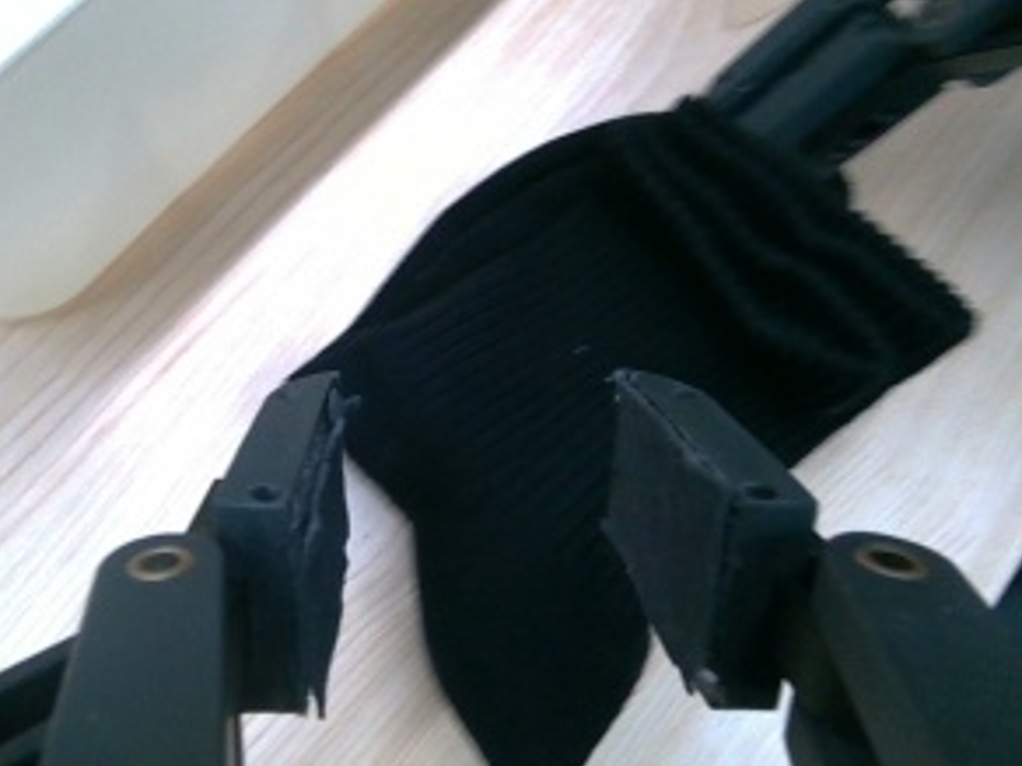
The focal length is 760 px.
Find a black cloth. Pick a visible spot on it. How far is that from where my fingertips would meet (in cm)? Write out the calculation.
Where the fingertips would meet: at (467, 442), depth ≈ 11.4 cm
Black cloth: at (656, 253), depth ≈ 17.7 cm
Forward = object depth - fingertip depth = 17.7 - 11.4 = 6.3 cm
Right of the fingertips ≈ 4.9 cm
Down from the fingertips ≈ -4.0 cm
Straight-line distance = √(forward² + right² + down²) = √(6.3² + 4.9² + (-4.0)²) = 8.9 cm
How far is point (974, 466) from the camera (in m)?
0.181
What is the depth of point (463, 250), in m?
0.182
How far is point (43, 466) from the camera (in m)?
0.178
